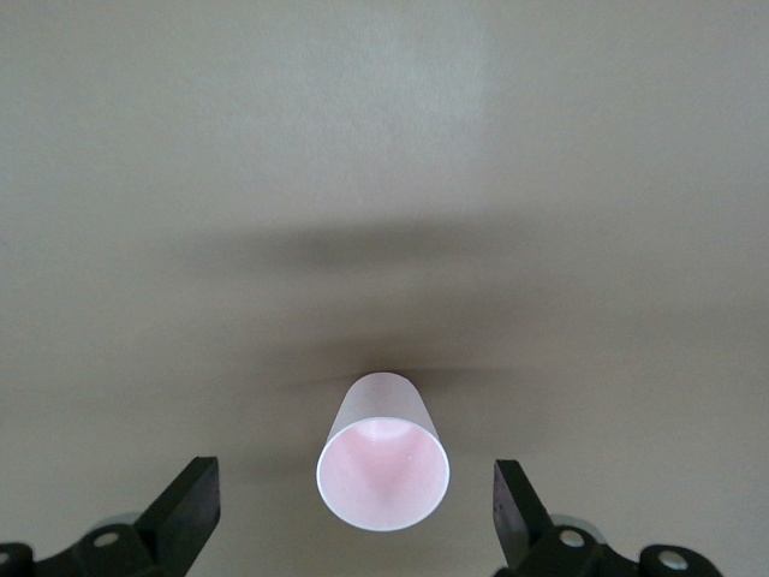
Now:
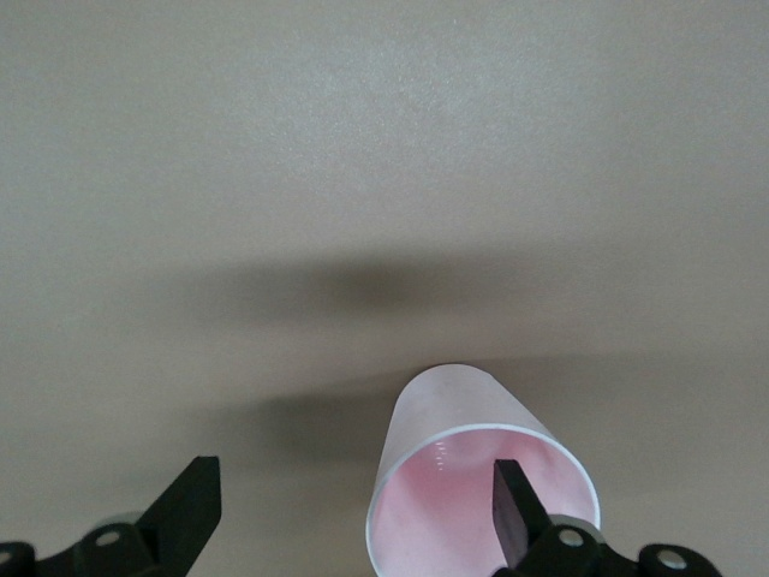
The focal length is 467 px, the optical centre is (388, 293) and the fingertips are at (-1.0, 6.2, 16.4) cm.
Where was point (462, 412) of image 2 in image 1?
[387, 406]
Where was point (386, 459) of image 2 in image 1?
[332, 428]
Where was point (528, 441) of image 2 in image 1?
[424, 435]
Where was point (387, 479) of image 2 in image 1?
[333, 442]
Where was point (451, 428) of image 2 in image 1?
[379, 416]
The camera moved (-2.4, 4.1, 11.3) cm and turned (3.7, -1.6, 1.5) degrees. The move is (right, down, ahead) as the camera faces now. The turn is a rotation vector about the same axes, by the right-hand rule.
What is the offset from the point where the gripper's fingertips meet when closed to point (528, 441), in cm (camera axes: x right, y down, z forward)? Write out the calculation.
Match in image 1: (424, 435)
Lens distortion: small
Without the rotation = (424, 435) rotated by (-3.7, 1.6, -1.5) degrees = (442, 468)
Parallax in x = 442 - 528 = -86 px
Pixels from centre = 442 - 388 = 54 px
Depth = (focal length · move right - pixels from centre · move ahead) / parallax = (467 · (-2.4) - 54 · 11.3) / (-86) = (-1120.8 - 610.2) / (-86) = -1731 / (-86) = 20.1 cm
Right of the camera = (x - centre x) · depth / focal length = (528 - 388) · 20.1 / 467 = 6.0 cm
Down from the camera = (y - centre y) · depth / focal length = (441 - 293) · 20.1 / 467 = 6.4 cm
From the fingertips = (right, down, depth) - fingertips = (6.0, 6.4, 20.1) - (-1.0, 6.2, 16.4) = (7.0, 0.2, 3.7) cm
Would closing now pinch that exact spot? no
